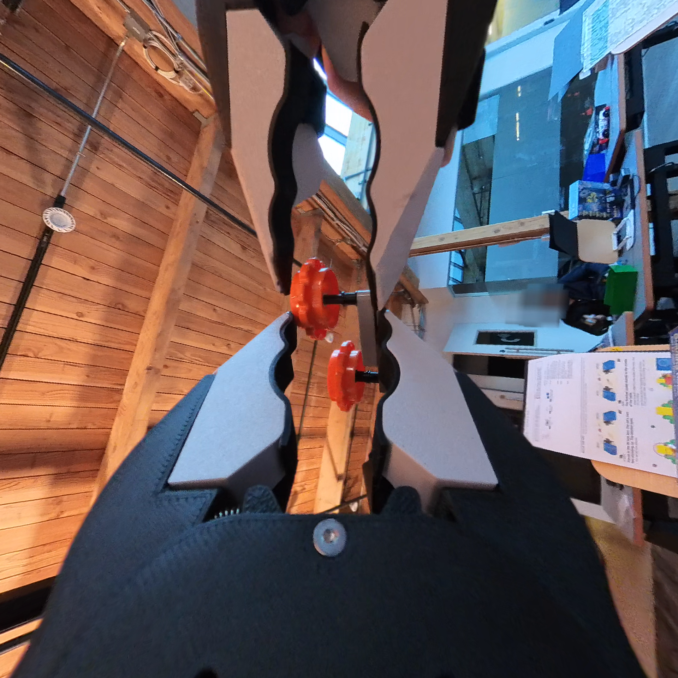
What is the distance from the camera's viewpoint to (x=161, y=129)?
6.817 ft

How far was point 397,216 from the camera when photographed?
10.4cm

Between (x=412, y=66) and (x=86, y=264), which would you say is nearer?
(x=412, y=66)

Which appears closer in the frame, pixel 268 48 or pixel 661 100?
pixel 268 48

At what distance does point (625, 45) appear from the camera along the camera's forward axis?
0.916 meters

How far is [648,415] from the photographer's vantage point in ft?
2.206

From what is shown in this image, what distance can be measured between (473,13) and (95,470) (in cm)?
252.0

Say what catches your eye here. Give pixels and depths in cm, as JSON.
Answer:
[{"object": "bench", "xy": [619, 480], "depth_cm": 68.2}, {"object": "small grey bar", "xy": [367, 330], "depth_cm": 13.4}, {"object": "instruction sheet", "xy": [602, 410], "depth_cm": 73.6}]

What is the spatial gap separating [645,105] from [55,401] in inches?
277.32

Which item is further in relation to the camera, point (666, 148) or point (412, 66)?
point (666, 148)

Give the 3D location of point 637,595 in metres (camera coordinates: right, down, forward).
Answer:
(3.783, 3.251, 3.600)

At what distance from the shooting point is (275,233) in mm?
124

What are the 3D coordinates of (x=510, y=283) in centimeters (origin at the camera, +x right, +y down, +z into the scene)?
(263.4, -85.8, 436.2)

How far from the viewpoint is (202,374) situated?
237.1 cm

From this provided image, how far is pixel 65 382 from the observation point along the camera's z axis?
1.683m

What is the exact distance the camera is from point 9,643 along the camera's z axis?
1221 millimetres

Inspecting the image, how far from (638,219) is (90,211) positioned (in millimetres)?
3329

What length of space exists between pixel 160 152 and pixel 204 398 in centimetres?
273.1
